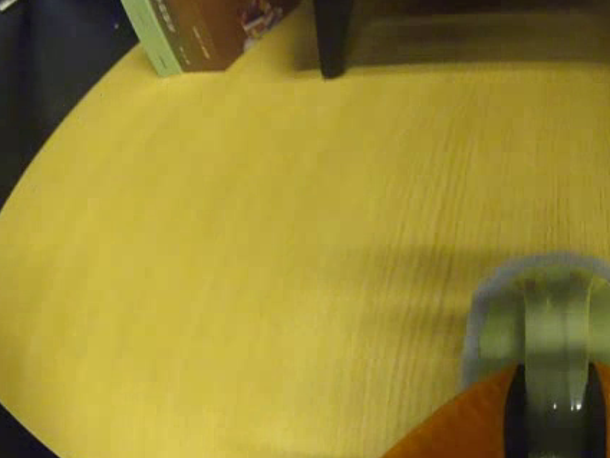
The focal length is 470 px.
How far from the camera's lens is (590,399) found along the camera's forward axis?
10.5cm

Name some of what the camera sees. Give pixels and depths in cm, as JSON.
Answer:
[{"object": "yellow wood-grain worktop", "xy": [276, 220], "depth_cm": 35.6}]

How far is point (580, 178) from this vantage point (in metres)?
0.268

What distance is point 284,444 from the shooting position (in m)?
0.261

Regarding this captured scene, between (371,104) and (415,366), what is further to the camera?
(371,104)

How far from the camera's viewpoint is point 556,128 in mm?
300

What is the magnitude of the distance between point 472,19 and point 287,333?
0.385 metres

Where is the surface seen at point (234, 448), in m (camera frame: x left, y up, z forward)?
(0.065, -0.154, 0.273)

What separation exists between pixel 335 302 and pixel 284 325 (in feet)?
0.127

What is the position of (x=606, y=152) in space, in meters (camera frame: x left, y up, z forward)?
(-0.203, 0.060, 0.270)

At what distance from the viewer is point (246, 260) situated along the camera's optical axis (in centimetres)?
34.7

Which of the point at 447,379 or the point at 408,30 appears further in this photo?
the point at 408,30

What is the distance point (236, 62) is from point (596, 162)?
16.87 inches

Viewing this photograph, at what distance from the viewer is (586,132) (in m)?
0.286

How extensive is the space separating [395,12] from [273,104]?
19.0cm

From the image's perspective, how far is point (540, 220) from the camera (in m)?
0.264

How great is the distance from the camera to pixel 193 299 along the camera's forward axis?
0.349m

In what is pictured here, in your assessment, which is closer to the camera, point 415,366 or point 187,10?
point 415,366
